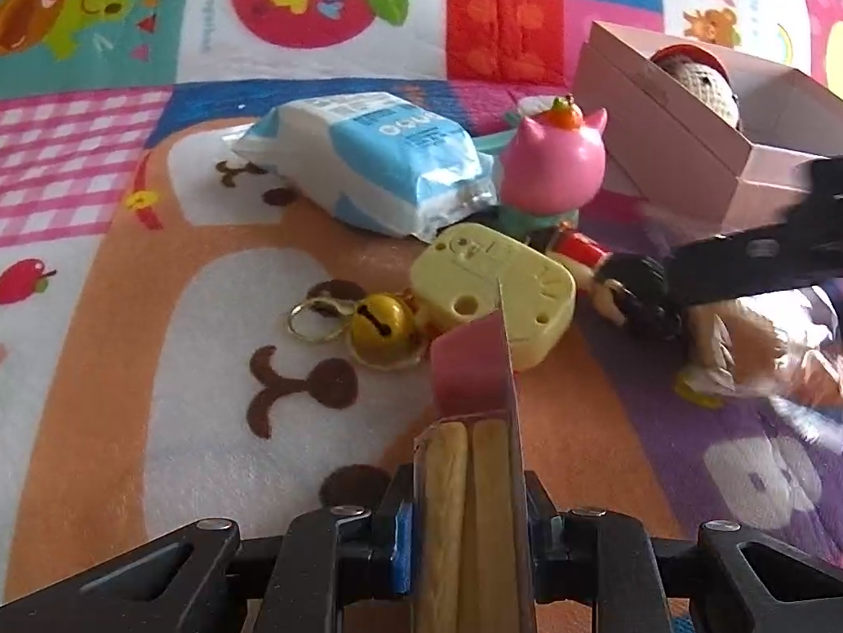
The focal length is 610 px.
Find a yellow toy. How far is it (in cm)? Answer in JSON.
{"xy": [468, 267], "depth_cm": 21.0}
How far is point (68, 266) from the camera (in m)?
0.222
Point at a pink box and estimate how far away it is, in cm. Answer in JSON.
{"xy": [712, 175], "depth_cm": 26.1}
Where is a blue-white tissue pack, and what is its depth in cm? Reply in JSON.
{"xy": [386, 164], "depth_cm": 22.8}
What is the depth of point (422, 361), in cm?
20.9
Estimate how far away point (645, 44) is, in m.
0.382
